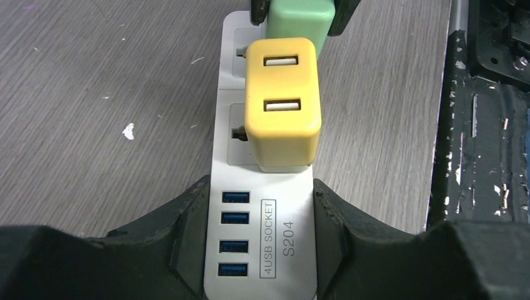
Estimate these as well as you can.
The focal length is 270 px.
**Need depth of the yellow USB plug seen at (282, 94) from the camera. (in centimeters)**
9.1

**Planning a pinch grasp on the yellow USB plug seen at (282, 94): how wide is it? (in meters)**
0.025

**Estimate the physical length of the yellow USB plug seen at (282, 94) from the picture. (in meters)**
0.054

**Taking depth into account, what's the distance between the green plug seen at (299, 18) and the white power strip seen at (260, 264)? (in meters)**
0.100

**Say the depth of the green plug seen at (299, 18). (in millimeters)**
100

